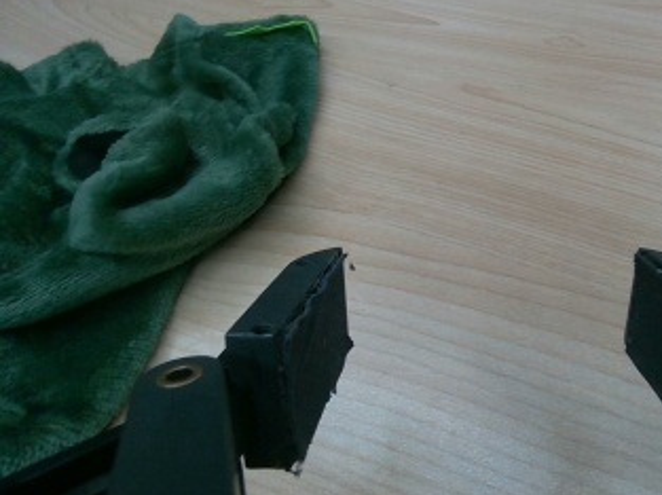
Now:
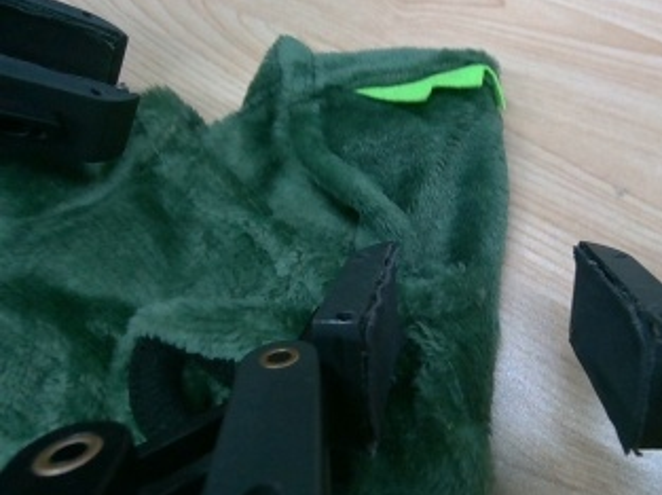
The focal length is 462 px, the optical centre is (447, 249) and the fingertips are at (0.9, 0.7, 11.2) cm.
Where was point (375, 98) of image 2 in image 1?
[234, 35]
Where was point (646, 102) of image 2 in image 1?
[411, 45]
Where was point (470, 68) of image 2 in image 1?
[295, 21]
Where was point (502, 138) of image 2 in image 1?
[317, 59]
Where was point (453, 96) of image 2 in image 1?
[282, 33]
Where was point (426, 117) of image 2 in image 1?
[263, 40]
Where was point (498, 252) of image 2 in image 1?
[309, 108]
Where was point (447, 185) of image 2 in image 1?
[277, 74]
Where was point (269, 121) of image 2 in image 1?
[169, 62]
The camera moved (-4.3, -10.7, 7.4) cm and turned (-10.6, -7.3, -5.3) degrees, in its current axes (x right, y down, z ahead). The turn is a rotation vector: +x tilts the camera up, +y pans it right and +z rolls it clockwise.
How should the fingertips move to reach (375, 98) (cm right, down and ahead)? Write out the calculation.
In image 1: (234, 35)
Lens distortion: small
Without the rotation = (234, 35) rotated by (10.6, 7.3, 5.3) degrees = (308, -84)
Disparity in y = -84 - 98 = -182 px
Pixels from centre = -84 - 249 = -333 px
Depth = (focal length · move down - pixels from centre · move ahead) / disparity = (462 · (-10.7) - (-333) · 7.4) / (-182) = (-4943.4 - (-2464.2)) / (-182) = -2479.2 / (-182) = 13.6 cm
Right of the camera = (x - centre x) · depth / focal length = (375 - 447) · 13.6 / 462 = -2.1 cm
Down from the camera = (y - centre y) · depth / focal length = (98 - 249) · 13.6 / 462 = -4.4 cm
From the fingertips = (right, down, depth) - fingertips = (-2.1, -4.4, 13.6) - (0.9, 0.7, 11.2) = (-3.0, -5.1, 2.4) cm
Between the fingers? no
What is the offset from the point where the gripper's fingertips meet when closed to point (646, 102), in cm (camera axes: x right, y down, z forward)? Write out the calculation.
In image 1: (411, 45)
Lens distortion: small
Without the rotation = (411, 45) rotated by (10.6, 7.3, 5.3) degrees = (495, -68)
Disparity in y = -68 - 102 = -170 px
Pixels from centre = -68 - 249 = -317 px
Depth = (focal length · move down - pixels from centre · move ahead) / disparity = (462 · (-10.7) - (-317) · 7.4) / (-170) = (-4943.4 - (-2345.8)) / (-170) = -2597.6 / (-170) = 15.3 cm
Right of the camera = (x - centre x) · depth / focal length = (646 - 447) · 15.3 / 462 = 6.6 cm
Down from the camera = (y - centre y) · depth / focal length = (102 - 249) · 15.3 / 462 = -4.9 cm
From the fingertips = (right, down, depth) - fingertips = (6.6, -4.9, 15.3) - (0.9, 0.7, 11.2) = (5.7, -5.6, 4.1) cm
Between the fingers? no
